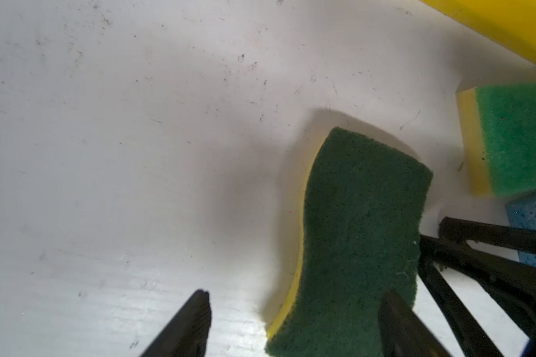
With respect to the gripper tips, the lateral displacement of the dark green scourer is three centimetres right.
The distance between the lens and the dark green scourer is fourteen centimetres.
